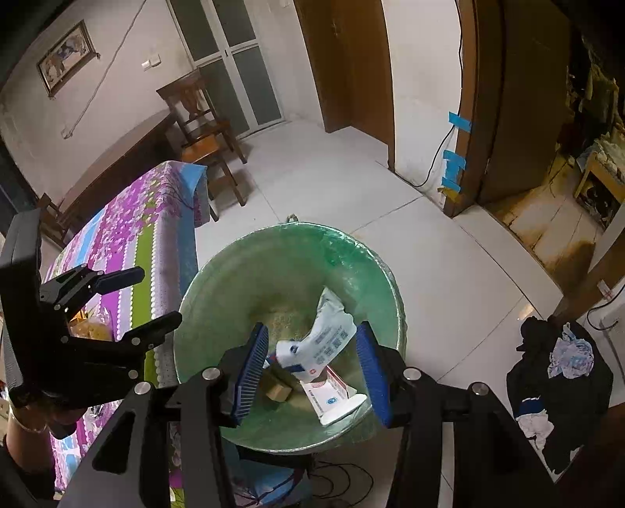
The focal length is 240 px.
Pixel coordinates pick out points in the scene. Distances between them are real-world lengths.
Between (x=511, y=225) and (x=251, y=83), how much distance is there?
253.1 cm

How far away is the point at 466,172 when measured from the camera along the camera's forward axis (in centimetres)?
94.9

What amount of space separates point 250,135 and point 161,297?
8.345 ft

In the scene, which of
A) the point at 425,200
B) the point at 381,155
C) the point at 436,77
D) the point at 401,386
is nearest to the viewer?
the point at 401,386

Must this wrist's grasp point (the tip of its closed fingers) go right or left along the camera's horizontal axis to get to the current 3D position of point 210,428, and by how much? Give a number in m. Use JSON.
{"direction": "left", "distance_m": 0.030}

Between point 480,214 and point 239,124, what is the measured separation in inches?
92.35

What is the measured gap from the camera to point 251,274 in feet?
1.035

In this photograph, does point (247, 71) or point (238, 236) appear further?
point (247, 71)

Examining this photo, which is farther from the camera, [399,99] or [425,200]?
[425,200]

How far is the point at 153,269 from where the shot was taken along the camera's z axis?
30.0cm

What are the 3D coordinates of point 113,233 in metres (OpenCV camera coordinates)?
(-0.417, -0.066, 0.370)

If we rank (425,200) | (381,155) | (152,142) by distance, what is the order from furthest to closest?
(381,155) > (425,200) > (152,142)

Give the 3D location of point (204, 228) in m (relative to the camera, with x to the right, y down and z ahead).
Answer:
(-0.788, -0.270, 1.606)

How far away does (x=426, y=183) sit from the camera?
4.146 ft

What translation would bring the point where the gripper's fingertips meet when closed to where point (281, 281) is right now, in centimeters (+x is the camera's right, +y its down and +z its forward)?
(-4.4, -1.4, 19.7)

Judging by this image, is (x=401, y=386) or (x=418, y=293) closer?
(x=401, y=386)

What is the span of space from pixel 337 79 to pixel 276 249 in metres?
2.000

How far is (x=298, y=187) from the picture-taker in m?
1.618

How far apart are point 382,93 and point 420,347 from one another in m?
1.619

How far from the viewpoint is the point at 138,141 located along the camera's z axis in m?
0.883

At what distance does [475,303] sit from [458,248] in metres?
0.318

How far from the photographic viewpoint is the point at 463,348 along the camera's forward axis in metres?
0.835

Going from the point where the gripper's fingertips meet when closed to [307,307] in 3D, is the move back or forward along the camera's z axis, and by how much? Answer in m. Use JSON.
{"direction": "forward", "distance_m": 0.207}

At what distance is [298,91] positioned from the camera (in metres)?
1.931

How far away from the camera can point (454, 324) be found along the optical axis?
0.902m

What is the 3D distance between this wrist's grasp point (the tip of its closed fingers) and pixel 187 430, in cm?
8.9

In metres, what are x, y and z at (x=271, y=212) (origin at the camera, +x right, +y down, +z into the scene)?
(-0.271, -0.346, 1.535)
